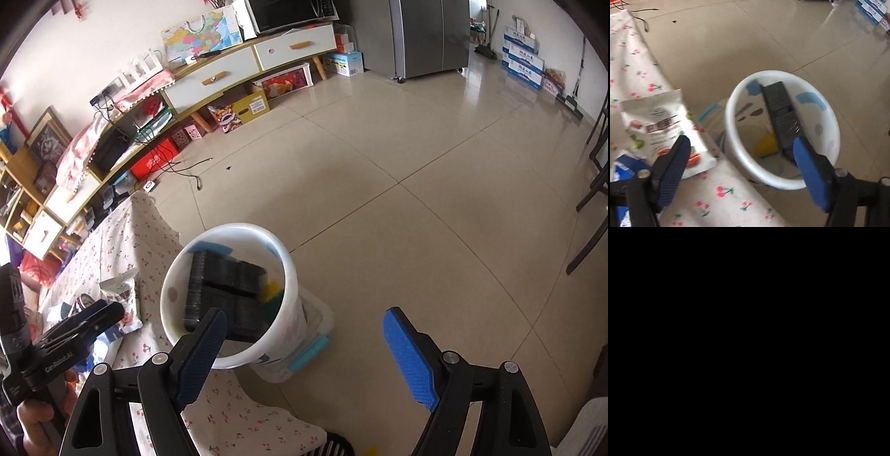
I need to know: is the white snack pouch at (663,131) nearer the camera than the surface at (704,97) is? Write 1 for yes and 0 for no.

1

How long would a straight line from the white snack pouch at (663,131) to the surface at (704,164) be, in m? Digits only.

0.058

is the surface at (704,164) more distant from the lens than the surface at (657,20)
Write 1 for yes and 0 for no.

0

